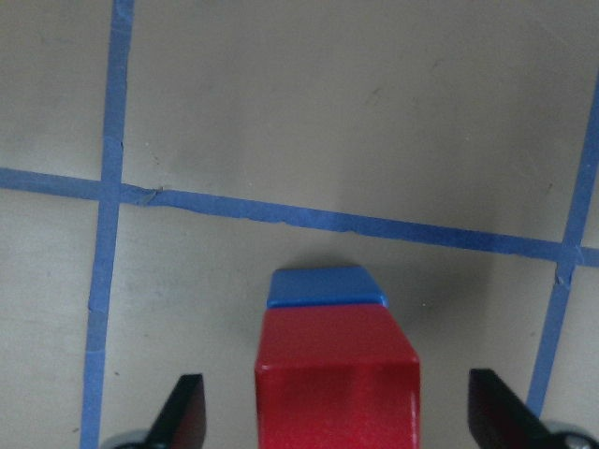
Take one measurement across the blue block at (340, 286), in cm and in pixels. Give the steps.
Physical size ≈ 4.7 cm
Edges: (270, 288), (378, 286)
Apparent size = √((378 − 270)² + (288 − 286)²) = 108 px
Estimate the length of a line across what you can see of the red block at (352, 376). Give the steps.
Physical size ≈ 4.8 cm
Edges: (255, 376), (418, 376)
Apparent size = 418 − 255 = 163 px
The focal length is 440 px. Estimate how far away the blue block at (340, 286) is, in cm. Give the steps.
Distance from the camera = focal length × physical size / apparent size = 440 × 4.7 / 108 = 19.1 cm
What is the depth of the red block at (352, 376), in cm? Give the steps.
Distance from the camera = focal length × physical size / apparent size = 440 × 4.8 / 163 = 13.0 cm
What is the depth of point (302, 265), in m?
0.223
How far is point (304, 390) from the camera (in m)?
0.128
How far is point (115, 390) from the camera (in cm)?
23.0
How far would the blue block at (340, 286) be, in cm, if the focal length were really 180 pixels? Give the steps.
Distance from the camera = focal length × physical size / apparent size = 180 × 4.7 / 108 = 7.8 cm
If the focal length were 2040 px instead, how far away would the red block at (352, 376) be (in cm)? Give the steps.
Distance from the camera = focal length × physical size / apparent size = 2040 × 4.8 / 163 = 60.1 cm
